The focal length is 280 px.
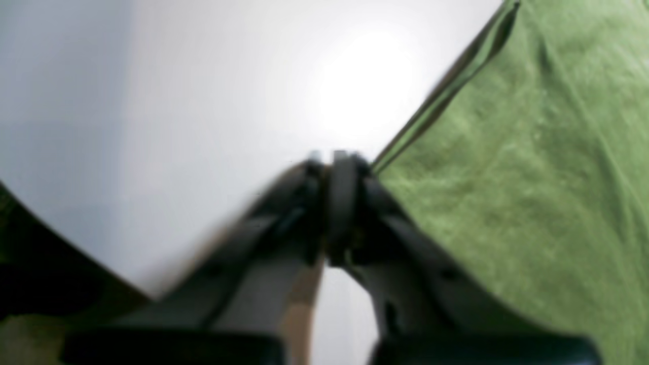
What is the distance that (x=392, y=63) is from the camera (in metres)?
0.117

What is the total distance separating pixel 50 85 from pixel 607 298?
275mm

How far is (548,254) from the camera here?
14.0 centimetres

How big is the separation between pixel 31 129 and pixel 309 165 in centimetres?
9.4

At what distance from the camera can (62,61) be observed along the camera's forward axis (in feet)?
0.297

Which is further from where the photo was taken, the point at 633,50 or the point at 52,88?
the point at 633,50

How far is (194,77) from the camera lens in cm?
10.0

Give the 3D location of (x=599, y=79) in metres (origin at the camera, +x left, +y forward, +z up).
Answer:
(-0.144, 0.144, 0.056)

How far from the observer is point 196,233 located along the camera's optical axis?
10.2cm

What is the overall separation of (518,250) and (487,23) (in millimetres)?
111

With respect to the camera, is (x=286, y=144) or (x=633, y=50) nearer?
(x=286, y=144)

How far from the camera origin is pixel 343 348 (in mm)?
117

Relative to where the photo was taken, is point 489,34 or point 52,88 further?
point 489,34

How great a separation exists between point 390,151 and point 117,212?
10.6 cm

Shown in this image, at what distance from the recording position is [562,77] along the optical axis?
13.8 centimetres

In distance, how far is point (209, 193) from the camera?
0.103 m

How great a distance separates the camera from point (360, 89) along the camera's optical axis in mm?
114

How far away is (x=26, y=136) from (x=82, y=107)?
0.020 meters

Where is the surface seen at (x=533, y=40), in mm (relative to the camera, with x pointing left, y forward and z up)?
(-100, 134, 71)

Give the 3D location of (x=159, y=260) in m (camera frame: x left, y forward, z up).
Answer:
(0.062, 0.100, -0.027)

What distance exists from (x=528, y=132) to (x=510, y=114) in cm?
1.3
